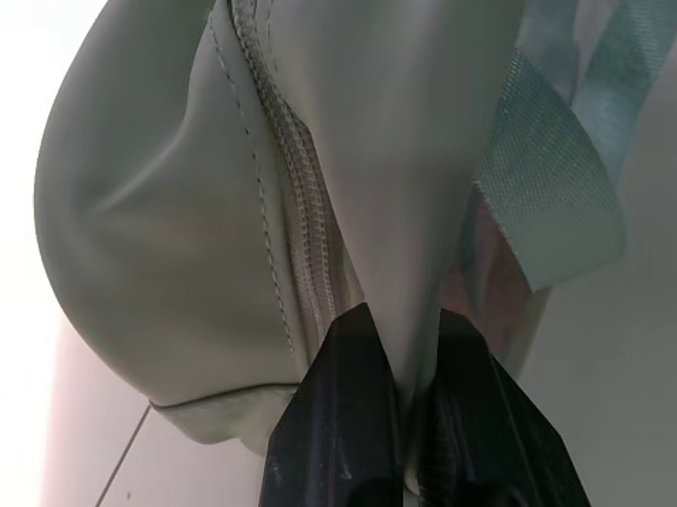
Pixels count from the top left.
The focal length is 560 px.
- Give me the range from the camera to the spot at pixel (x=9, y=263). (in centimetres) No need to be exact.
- 31 centimetres
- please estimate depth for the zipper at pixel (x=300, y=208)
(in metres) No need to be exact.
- 0.10 metres
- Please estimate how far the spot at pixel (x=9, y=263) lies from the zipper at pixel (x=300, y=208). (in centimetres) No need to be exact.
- 27 centimetres
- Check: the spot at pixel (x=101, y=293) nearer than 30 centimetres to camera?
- Yes
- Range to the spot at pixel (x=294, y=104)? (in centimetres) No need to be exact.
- 9 centimetres
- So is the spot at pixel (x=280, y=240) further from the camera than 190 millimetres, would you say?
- No
